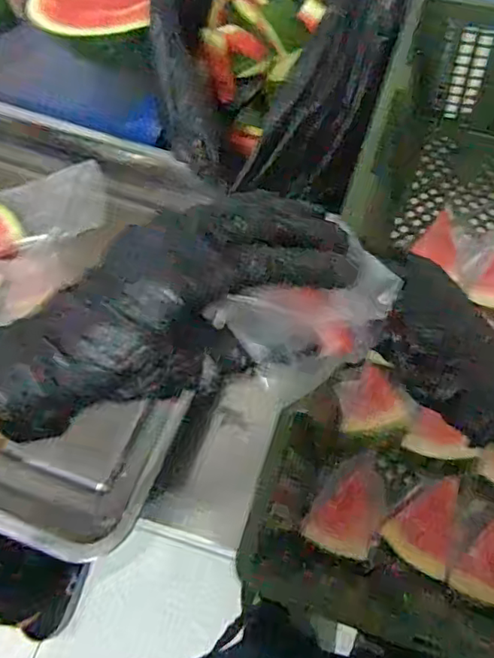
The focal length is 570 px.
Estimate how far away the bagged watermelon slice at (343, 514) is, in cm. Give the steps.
Edge pixels: (372, 458), (324, 551)
True span ~ 9.0 cm
Span in the image = sqrt((372 - 324)**2 + (551 - 458)**2) = 105 px
Depth = focal length * true span / span in the image = 570 * 9.0 / 105 = 48.9 cm
